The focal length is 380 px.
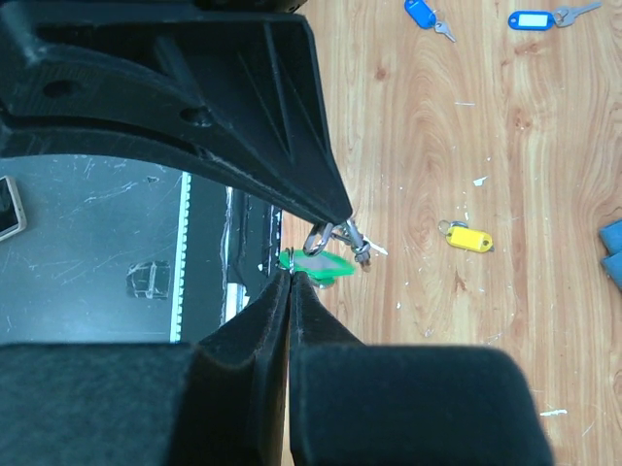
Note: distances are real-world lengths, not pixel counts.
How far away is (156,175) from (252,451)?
474 mm

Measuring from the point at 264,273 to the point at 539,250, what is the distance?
30.7 centimetres

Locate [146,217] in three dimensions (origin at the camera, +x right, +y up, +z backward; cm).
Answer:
(-20.6, 1.6, -48.0)

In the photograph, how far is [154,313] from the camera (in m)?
0.464

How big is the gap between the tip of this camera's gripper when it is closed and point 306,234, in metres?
0.301

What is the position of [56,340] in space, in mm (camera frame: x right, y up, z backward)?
(-321, -140, -478)

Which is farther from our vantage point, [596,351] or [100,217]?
[100,217]

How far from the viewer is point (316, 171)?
0.149 metres

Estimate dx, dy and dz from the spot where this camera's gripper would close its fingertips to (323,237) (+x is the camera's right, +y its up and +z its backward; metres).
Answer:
(0.013, 0.017, -0.009)

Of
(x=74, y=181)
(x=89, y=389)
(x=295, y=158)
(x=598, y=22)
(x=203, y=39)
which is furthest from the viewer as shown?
(x=74, y=181)

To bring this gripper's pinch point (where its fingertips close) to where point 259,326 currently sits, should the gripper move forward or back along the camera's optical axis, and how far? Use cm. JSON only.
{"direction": "back", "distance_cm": 6.0}

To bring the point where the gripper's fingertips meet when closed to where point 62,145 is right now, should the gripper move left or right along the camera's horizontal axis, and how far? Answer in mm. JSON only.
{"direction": "left", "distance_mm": 61}

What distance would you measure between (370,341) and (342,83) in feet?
1.017

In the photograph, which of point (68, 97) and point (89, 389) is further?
point (68, 97)

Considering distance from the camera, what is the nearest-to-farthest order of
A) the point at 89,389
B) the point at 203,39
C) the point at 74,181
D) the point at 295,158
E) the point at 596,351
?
the point at 89,389 → the point at 203,39 → the point at 295,158 → the point at 596,351 → the point at 74,181

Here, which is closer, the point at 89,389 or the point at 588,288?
the point at 89,389

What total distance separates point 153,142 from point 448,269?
37.4 cm

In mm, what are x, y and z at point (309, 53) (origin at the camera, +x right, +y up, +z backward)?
(1, 67, -142)

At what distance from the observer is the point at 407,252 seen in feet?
1.404

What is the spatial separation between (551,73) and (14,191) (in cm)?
69.2

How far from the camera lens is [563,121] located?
1.376ft

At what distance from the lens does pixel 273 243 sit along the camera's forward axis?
45.4 cm

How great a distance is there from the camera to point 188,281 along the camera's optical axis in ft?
1.516

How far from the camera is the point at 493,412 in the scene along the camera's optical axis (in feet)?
0.098

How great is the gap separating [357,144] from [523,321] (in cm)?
26.9

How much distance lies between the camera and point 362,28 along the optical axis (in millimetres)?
470

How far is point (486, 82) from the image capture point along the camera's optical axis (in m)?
0.438
